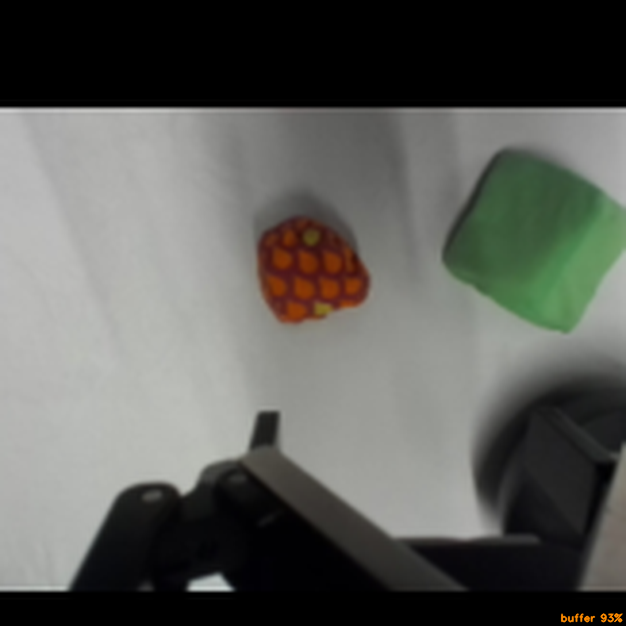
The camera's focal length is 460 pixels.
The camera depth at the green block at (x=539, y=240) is 26.8 centimetres.
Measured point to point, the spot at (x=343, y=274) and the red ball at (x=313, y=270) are 1.8 centimetres apart.
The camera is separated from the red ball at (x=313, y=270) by 25.9 centimetres.
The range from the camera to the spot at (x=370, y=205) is 30.1 centimetres.
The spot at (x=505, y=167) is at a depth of 28.1 centimetres.
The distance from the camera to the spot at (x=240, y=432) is 34.4 centimetres.
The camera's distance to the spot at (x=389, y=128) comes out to 28.9 centimetres.
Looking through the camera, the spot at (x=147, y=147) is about 29.2 centimetres away.
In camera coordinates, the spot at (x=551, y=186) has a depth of 26.8 centimetres.
